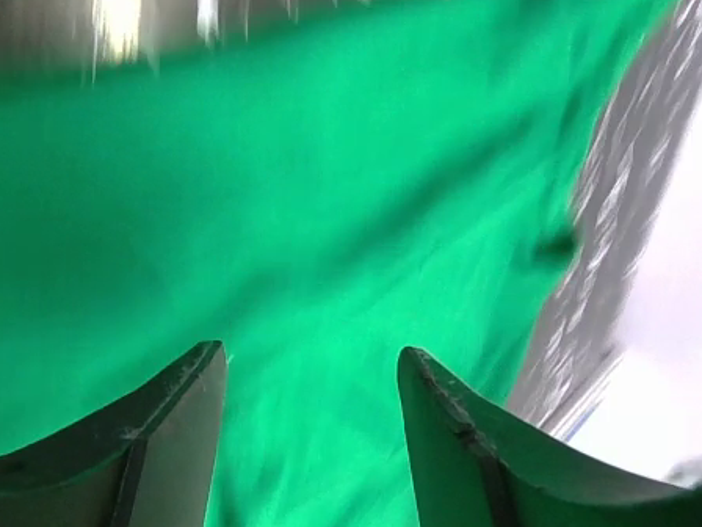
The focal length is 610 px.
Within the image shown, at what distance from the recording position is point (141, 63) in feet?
0.41

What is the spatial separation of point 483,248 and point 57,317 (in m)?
0.20

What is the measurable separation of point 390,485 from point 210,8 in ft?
0.89

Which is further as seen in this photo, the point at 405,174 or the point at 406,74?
the point at 405,174

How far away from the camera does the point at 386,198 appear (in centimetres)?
20.4

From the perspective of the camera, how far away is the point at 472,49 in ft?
0.68

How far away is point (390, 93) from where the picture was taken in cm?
18.5

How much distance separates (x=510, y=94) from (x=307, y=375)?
13.3 cm

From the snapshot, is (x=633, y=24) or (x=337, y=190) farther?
(x=633, y=24)

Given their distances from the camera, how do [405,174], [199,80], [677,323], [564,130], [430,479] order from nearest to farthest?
[430,479] < [199,80] < [405,174] < [564,130] < [677,323]

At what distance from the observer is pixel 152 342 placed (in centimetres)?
15.5

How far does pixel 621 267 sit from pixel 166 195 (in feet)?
1.49

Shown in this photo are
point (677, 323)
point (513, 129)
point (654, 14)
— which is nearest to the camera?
point (513, 129)

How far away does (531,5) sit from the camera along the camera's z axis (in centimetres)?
22.7

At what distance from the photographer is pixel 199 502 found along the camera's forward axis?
11.9 cm

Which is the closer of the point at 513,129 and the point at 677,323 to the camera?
the point at 513,129

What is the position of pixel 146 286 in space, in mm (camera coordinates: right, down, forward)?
(-50, 6, 146)

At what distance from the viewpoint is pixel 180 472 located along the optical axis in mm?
102

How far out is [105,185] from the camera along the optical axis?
0.420 feet

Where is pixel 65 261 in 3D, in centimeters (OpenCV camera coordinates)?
(-6.1, -0.1, 12.8)

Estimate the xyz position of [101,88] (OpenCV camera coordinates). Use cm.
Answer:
(-5.0, -3.5, 11.9)

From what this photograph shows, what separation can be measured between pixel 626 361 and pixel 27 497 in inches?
29.89

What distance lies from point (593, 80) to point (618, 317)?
0.35m
